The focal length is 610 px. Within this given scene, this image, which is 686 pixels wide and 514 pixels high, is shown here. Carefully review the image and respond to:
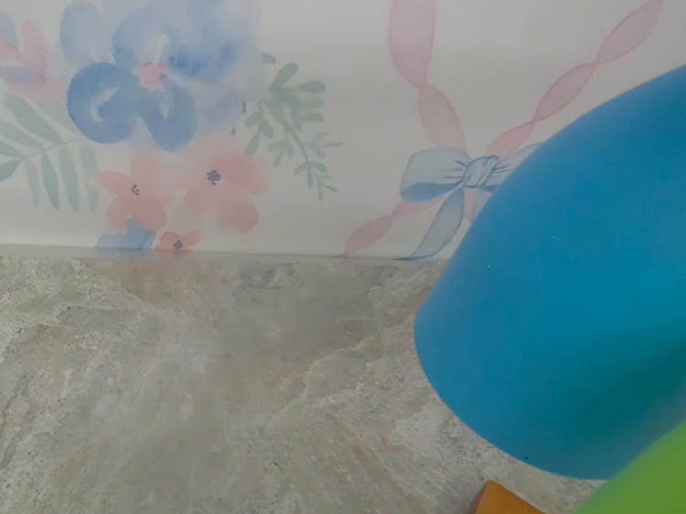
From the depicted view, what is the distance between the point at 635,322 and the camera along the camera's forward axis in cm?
18.6

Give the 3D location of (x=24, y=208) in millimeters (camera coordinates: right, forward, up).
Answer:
(-265, 465, 39)

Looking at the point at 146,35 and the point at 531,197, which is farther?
the point at 146,35

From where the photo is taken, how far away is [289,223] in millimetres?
570

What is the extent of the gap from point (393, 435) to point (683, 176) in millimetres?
299

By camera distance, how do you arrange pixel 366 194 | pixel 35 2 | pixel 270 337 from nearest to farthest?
pixel 35 2 → pixel 270 337 → pixel 366 194

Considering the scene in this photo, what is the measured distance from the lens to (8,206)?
0.459 m

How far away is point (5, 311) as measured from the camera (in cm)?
40.3

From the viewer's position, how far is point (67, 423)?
357 millimetres

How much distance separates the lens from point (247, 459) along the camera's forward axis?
15.22 inches

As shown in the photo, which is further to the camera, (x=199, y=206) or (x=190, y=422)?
(x=199, y=206)

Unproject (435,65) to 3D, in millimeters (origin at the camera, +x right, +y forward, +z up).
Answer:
(64, 531, 140)

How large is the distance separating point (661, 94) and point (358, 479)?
28.6 cm

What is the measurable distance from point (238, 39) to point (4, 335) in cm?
26.6

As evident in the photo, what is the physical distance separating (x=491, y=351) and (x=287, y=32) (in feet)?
1.094

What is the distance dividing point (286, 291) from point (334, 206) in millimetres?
96

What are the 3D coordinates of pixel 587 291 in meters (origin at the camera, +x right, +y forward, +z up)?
(0.059, 0.185, -0.009)

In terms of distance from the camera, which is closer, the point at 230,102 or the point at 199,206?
the point at 230,102

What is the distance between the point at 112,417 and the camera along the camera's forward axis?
373 mm

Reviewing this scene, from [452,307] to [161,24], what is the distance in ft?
1.043

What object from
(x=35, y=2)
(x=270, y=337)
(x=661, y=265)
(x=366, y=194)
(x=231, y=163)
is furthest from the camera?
(x=366, y=194)

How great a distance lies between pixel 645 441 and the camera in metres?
0.214

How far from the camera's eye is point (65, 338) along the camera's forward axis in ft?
1.328
